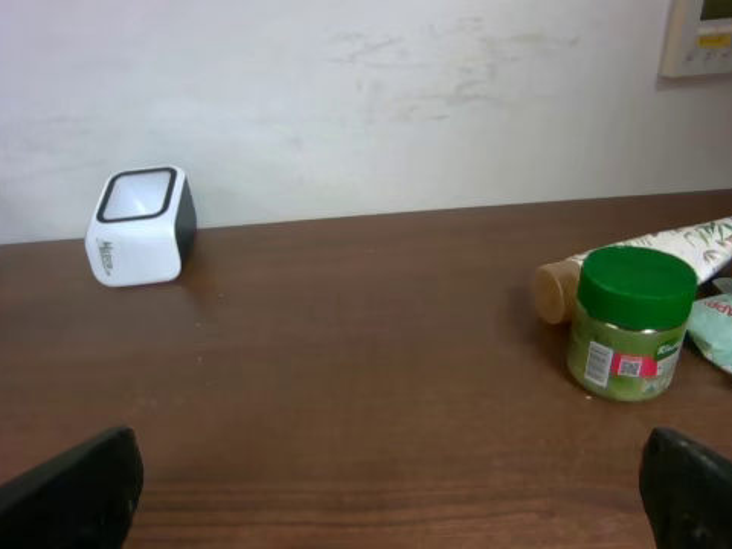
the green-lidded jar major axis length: 3.9 inches
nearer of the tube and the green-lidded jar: the green-lidded jar
